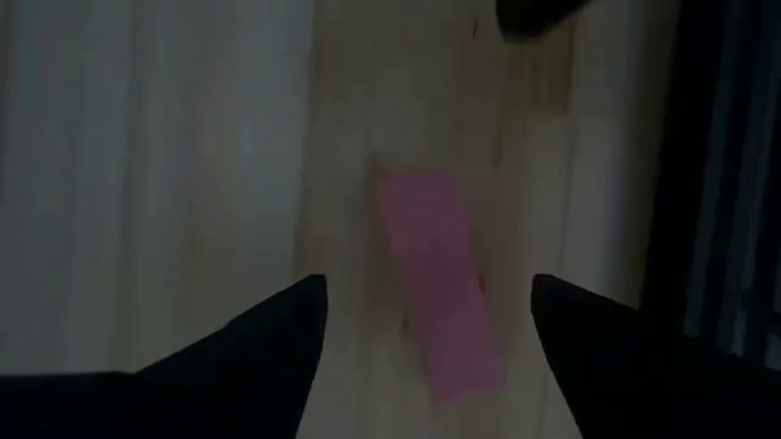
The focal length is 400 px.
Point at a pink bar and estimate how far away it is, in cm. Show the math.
Pixel: (436, 287)
Endpoints: (412, 173), (470, 391)
Span in the image = sqrt((470 - 412)^2 + (391 - 173)^2) = 226 px
True span ≈ 7.7 cm
Distance from the camera = focal length * true span / span in the image = 400 * 7.7 / 226 = 13.6 cm
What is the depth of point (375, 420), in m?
0.136
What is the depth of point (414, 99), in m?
0.131
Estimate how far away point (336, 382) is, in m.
0.133
